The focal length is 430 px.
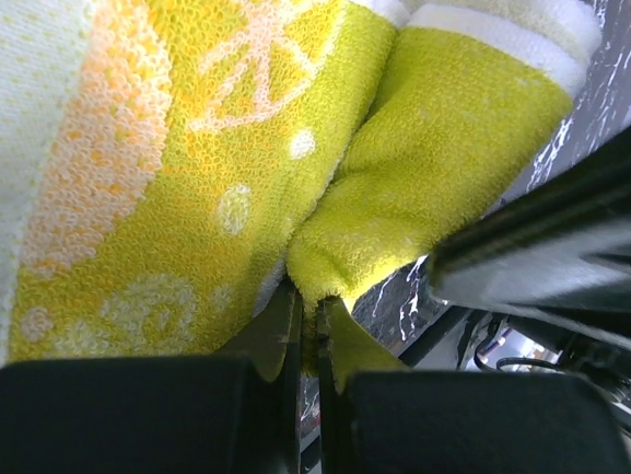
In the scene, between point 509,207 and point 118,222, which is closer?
point 118,222

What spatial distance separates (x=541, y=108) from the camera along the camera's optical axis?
105mm

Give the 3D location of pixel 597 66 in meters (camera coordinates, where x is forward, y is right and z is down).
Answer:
(0.329, 0.221, -0.134)

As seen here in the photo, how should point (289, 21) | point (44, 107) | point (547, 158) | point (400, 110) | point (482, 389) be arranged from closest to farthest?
point (482, 389), point (44, 107), point (289, 21), point (400, 110), point (547, 158)

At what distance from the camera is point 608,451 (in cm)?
3.0

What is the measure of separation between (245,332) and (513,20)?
0.097m

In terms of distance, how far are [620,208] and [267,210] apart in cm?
8.1

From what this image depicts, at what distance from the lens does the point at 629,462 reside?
0.029 meters

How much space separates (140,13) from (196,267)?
5.6cm

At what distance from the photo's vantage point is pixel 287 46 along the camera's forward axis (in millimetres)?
96

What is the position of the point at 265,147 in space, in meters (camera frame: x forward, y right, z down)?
(0.105, -0.012, -0.022)

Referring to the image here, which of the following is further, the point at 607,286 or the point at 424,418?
the point at 607,286

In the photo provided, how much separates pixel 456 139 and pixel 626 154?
0.037m

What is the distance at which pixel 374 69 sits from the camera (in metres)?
0.121

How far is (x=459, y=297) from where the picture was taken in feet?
0.361

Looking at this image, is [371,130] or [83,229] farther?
[371,130]

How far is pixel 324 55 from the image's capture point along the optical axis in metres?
0.107

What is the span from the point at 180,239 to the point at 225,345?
2.7 cm

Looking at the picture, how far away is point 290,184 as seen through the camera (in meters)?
0.118

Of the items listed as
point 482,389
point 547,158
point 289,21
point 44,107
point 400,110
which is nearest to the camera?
point 482,389

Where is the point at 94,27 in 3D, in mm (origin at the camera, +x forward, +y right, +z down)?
(63, -33, -31)

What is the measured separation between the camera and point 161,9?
0.230ft

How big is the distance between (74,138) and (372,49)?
8.1 cm
